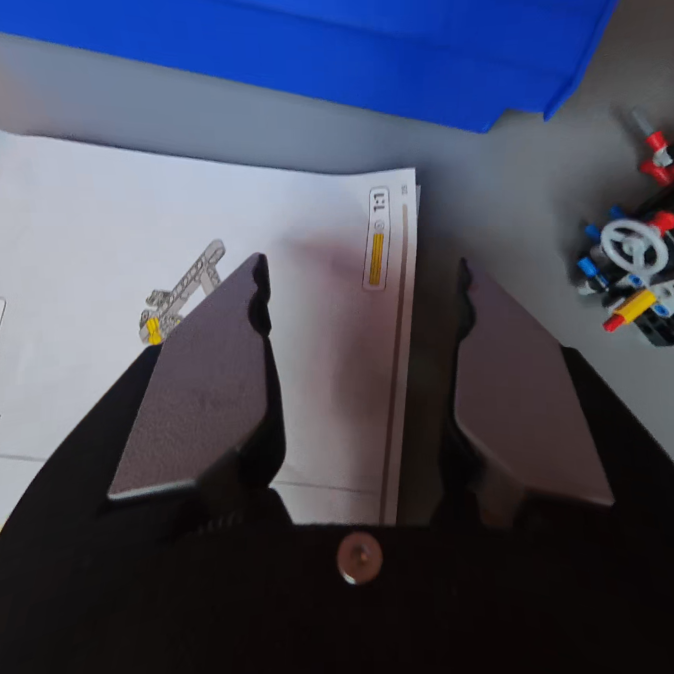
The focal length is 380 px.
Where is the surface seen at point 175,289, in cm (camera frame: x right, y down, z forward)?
(-7.0, -2.3, 17.2)

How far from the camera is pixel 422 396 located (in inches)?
6.64

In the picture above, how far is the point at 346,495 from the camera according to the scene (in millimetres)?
163

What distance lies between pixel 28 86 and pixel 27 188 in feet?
0.185

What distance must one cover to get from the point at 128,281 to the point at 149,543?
0.458 ft

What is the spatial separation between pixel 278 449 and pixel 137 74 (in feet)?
0.670

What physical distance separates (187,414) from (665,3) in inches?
12.42

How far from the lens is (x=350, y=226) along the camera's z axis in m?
0.172

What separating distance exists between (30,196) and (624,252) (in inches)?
10.16

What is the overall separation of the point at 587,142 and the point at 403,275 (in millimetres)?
123

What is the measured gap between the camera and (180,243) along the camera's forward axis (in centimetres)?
17.3

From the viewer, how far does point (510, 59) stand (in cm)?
12.5

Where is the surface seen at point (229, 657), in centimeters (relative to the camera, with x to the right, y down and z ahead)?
(-1.1, 3.5, 4.7)

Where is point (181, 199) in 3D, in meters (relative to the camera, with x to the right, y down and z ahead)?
(-0.071, -0.065, 0.175)

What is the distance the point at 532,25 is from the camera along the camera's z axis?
109mm

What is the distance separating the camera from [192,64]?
174 mm

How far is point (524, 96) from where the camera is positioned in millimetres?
142

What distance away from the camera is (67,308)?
6.76 inches
